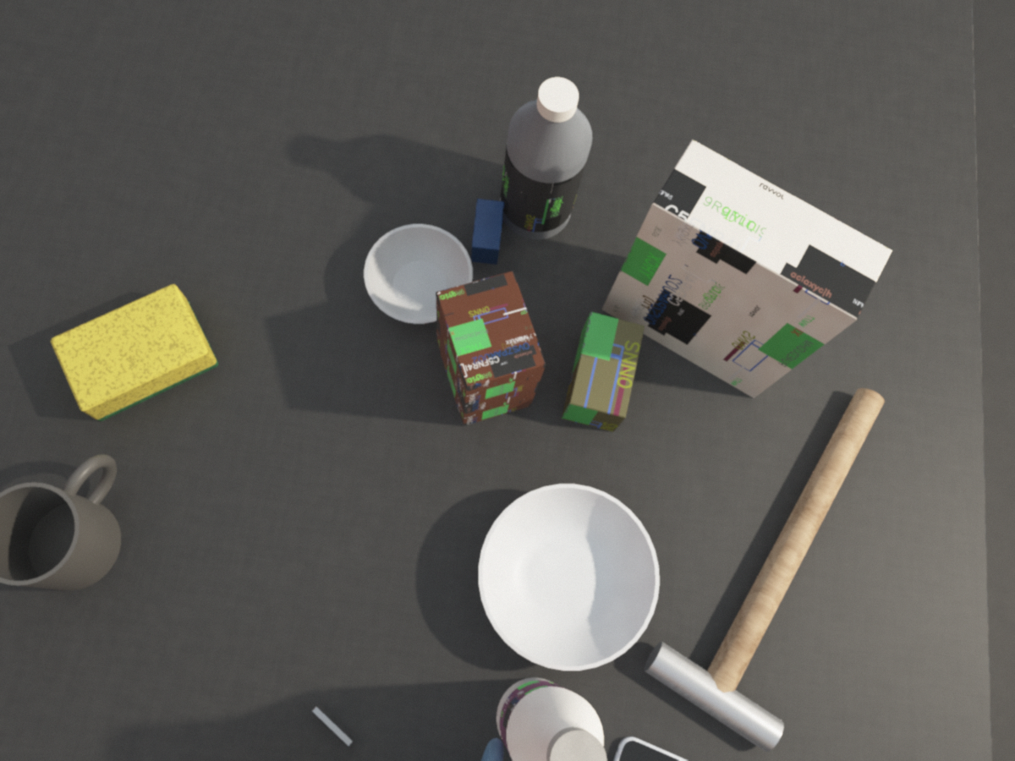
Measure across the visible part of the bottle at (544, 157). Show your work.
True size: about 6.5 cm
Edges: (505, 153), (585, 163)
Size in the image = sqrt((585 - 505)^2 + (163 - 153)^2) = 81 px
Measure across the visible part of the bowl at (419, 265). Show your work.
True size: about 9.1 cm
Edges: (381, 308), (450, 233)
Size in the image = sqrt((450 - 381)^2 + (308 - 233)^2) = 102 px
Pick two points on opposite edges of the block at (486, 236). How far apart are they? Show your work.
True size: about 5.5 cm
Edges: (484, 262), (490, 200)
Size in the image = sqrt((490 - 484)^2 + (262 - 200)^2) = 62 px
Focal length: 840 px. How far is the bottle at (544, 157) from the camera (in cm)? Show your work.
Distance from the camera = focal length * true size / size in the image = 840 * 6.5 / 81 = 67.4 cm
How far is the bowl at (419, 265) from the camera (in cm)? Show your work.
Distance from the camera = focal length * true size / size in the image = 840 * 9.1 / 102 = 74.9 cm
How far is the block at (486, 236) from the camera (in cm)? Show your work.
Distance from the camera = focal length * true size / size in the image = 840 * 5.5 / 62 = 74.5 cm
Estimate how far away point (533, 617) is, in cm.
67.7
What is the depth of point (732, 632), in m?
0.673
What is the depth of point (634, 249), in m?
0.641
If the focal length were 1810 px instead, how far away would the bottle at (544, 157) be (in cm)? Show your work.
Distance from the camera = focal length * true size / size in the image = 1810 * 6.5 / 81 = 145.2 cm
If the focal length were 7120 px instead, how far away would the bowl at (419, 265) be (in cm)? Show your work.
Distance from the camera = focal length * true size / size in the image = 7120 * 9.1 / 102 = 635.2 cm
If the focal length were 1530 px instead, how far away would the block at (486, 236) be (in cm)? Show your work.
Distance from the camera = focal length * true size / size in the image = 1530 * 5.5 / 62 = 135.7 cm
